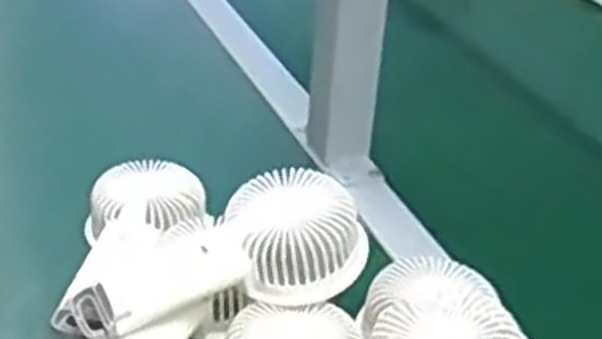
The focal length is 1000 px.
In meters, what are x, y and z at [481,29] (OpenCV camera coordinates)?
(0.219, -0.172, 1.251)

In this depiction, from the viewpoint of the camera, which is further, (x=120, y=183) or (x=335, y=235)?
(x=120, y=183)

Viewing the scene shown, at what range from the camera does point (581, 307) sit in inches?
45.16

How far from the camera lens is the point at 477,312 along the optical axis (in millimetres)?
523

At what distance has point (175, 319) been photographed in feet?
1.957

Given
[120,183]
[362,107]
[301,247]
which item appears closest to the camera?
[301,247]

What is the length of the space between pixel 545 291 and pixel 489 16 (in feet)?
1.110

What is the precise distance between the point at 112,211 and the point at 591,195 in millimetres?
634

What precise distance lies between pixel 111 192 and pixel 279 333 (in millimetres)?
178

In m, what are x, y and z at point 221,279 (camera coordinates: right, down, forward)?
(-0.047, 0.065, 0.586)

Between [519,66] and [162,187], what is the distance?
2.093 ft

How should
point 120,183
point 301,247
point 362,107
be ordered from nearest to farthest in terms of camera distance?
point 301,247 < point 120,183 < point 362,107

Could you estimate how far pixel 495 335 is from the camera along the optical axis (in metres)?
0.517

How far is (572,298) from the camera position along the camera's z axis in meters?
1.155

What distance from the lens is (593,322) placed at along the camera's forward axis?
44.89 inches

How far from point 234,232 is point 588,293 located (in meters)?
0.665

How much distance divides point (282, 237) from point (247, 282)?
0.113 feet

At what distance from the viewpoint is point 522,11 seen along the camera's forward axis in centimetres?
122.8

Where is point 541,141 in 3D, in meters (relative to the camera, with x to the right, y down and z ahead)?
(0.270, -0.032, 1.159)

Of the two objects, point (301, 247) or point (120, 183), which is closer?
point (301, 247)

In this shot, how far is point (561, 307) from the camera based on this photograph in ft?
3.805

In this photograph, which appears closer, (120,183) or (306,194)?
(306,194)

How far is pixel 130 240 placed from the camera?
0.666 m
